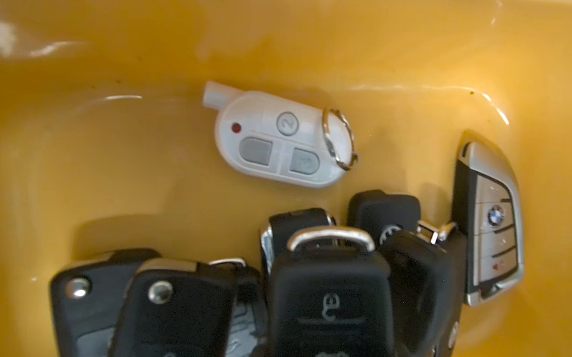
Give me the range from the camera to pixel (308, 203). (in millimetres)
129 millimetres

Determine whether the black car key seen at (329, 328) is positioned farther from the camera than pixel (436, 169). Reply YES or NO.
NO

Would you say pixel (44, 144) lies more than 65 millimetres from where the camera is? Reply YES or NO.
YES

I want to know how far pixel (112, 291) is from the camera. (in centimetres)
10 centimetres

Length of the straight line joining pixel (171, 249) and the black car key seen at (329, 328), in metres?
0.07 metres

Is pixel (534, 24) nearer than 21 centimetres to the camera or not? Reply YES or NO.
YES

